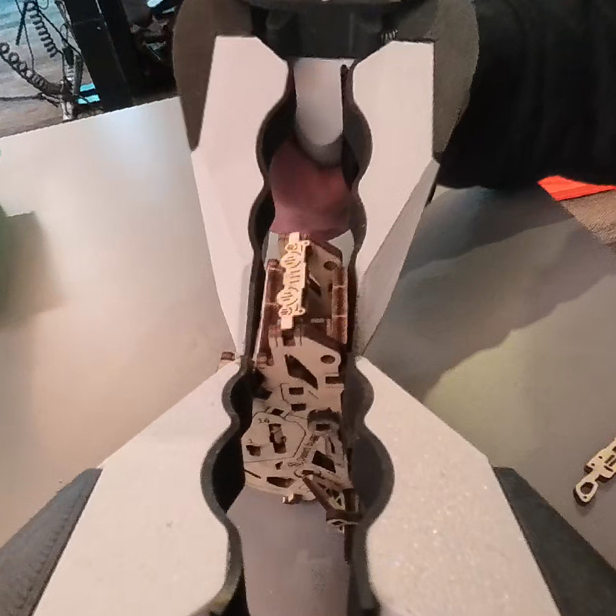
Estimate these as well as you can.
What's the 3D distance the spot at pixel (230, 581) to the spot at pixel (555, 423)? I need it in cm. 18.6 centimetres
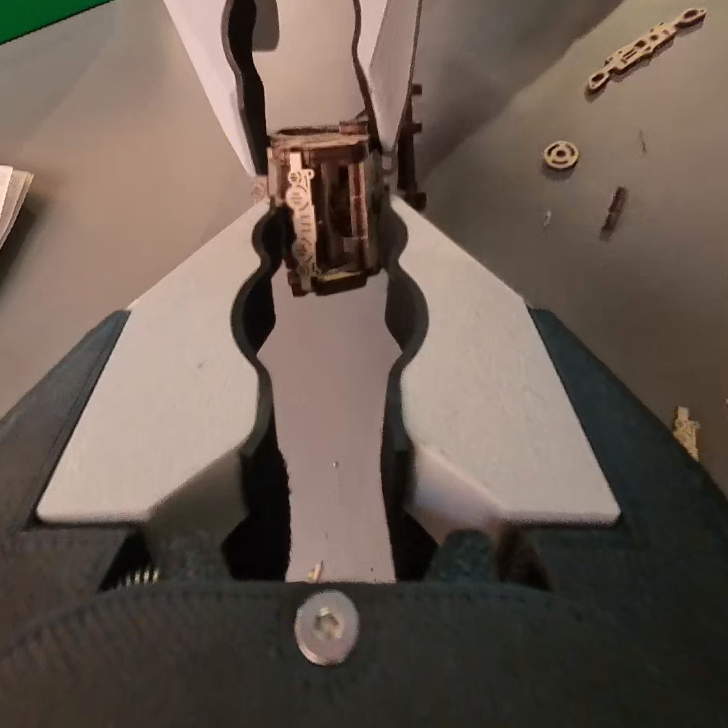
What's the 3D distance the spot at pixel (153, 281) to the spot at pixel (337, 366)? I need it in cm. 10.8 centimetres
